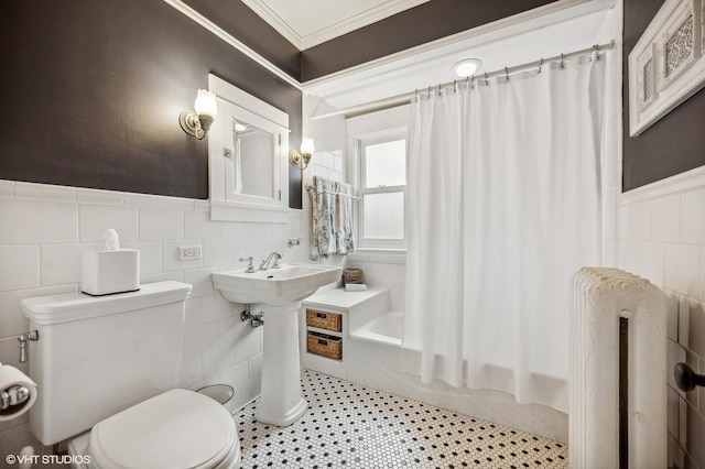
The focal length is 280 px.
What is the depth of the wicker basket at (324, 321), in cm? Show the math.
Edge pixels: (306, 316), (342, 323)
True size ≈ 28.3 cm
Size in the image = √((342 − 306)² + (323 − 316)²) = 37 px
Distance from the camera = focal length × true size / size in the image = 280 × 28.3 / 37 = 214.2 cm
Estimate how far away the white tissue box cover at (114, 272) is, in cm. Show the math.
Edge pixels: (81, 272), (139, 272)
True size ≈ 22.0 cm
Size in the image = 139 − 81 = 58 px
Distance from the camera = focal length × true size / size in the image = 280 × 22.0 / 58 = 106.2 cm
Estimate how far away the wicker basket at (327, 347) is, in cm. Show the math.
Edge pixels: (306, 342), (342, 349)
True size ≈ 28.1 cm
Size in the image = √((342 − 306)² + (349 − 342)²) = 37 px
Distance from the camera = focal length × true size / size in the image = 280 × 28.1 / 37 = 212.6 cm
